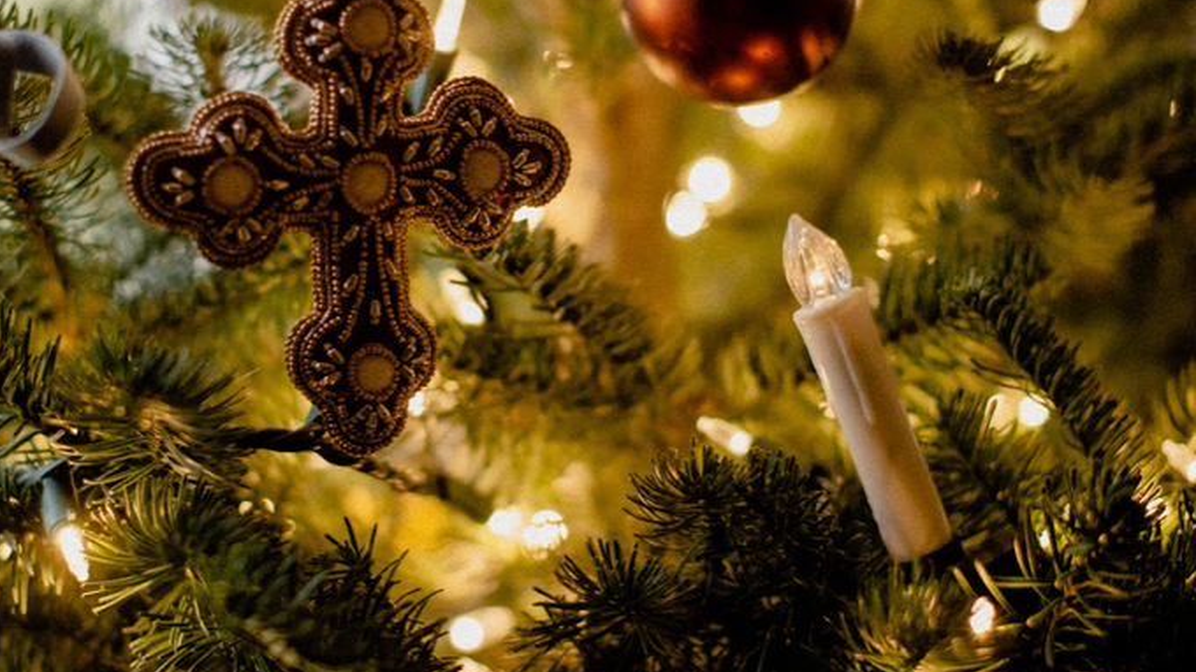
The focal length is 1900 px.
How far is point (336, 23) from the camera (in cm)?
48.6
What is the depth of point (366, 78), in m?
0.49
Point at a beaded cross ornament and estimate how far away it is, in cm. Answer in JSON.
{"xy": [352, 185], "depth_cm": 49.6}
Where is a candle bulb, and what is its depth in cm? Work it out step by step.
Location: (862, 393)
Endpoints: (794, 217), (924, 555)
Size in pixels = √((924 − 794)² + (555 − 217)²) = 362 px
True size ≈ 8.9 cm
Distance = focal length × true size ÷ size in pixels = 1900 × 8.9 ÷ 362 = 46.7 cm
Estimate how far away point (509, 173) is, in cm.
51.3
